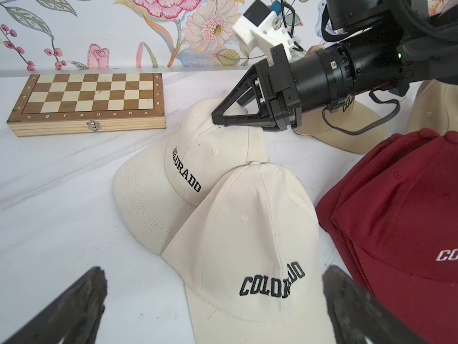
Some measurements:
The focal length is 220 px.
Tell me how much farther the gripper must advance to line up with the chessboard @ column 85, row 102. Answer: 313 millimetres
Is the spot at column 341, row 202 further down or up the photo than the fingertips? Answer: Up
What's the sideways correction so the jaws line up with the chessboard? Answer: Left by 222 millimetres
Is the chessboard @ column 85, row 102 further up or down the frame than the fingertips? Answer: Up
